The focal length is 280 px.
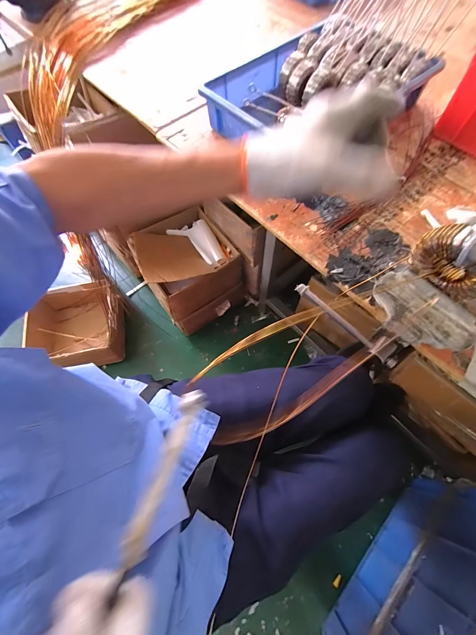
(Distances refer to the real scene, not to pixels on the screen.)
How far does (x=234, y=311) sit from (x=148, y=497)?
1125 millimetres

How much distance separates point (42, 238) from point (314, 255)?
380 millimetres

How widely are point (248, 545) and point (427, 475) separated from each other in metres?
0.91

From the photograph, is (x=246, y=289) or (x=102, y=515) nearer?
(x=102, y=515)

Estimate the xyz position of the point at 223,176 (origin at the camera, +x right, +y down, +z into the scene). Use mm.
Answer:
(-14, -145, 284)

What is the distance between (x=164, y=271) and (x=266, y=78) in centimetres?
59.3

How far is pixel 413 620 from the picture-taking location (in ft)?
2.02

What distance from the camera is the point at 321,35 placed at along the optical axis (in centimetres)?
58.5

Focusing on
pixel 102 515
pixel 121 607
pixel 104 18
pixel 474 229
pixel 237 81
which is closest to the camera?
pixel 121 607

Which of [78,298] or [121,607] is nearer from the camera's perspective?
[121,607]

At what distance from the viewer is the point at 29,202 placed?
0.26 m

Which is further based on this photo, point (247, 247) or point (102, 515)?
point (247, 247)

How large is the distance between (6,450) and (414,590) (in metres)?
0.93

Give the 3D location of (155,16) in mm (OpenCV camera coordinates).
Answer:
(-257, -934, 859)

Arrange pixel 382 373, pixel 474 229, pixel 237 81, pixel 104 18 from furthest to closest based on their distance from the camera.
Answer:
pixel 382 373 > pixel 104 18 > pixel 237 81 > pixel 474 229

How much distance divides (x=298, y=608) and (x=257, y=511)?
2.476ft

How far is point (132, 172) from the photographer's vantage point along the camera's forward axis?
28.5 cm

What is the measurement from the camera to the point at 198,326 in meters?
1.20

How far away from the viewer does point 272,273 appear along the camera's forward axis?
1181 millimetres

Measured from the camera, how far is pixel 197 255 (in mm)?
1051

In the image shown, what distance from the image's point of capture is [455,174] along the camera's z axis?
0.54 meters

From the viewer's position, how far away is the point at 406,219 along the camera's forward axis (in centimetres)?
49.4

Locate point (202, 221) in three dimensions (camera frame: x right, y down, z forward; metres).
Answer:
(-0.142, -0.383, 1.106)
